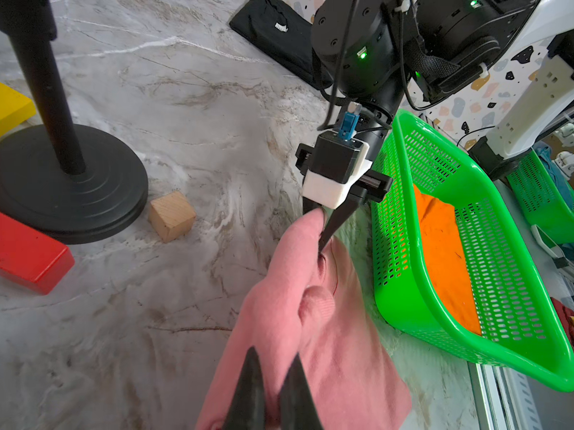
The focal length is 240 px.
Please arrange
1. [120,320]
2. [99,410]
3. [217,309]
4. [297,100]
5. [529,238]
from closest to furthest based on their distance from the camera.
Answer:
[99,410], [120,320], [217,309], [297,100], [529,238]

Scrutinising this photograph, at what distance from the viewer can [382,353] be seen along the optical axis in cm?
27.6

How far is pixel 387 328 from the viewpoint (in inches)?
12.03

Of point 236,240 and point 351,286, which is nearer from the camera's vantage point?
point 236,240

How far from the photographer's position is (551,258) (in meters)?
0.75

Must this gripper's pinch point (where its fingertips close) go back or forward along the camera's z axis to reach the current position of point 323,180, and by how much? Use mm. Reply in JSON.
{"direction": "forward", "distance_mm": 80}

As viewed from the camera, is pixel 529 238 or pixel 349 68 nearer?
pixel 349 68

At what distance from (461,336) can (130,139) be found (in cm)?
37.0

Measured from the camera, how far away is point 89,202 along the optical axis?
18.6 cm

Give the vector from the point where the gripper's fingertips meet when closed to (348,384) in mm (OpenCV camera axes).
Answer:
(64, 103, 141)

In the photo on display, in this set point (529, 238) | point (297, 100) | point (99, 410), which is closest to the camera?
point (99, 410)

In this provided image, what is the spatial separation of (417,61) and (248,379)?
0.25 meters

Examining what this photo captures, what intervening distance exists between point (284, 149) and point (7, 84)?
30.3 cm

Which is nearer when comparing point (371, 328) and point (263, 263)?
point (263, 263)

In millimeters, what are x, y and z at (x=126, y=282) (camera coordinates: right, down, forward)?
(-131, 52, 190)

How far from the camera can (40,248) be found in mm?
150

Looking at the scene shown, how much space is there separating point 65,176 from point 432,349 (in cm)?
44.3

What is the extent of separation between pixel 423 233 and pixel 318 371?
11.59 inches

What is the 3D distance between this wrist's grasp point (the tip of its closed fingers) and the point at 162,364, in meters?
0.14

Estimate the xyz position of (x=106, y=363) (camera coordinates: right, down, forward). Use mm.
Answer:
(-127, 98, 161)

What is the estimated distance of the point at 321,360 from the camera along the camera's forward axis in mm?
234

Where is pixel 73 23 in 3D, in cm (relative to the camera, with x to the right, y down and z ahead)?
(-26.2, -22.1, 28.9)

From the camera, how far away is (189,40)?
0.39 meters

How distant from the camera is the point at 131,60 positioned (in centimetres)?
30.6

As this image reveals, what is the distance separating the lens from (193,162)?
0.914 ft

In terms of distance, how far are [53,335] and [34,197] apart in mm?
94

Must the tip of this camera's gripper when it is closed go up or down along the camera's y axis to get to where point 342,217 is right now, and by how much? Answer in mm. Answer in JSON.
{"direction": "up", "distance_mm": 50}
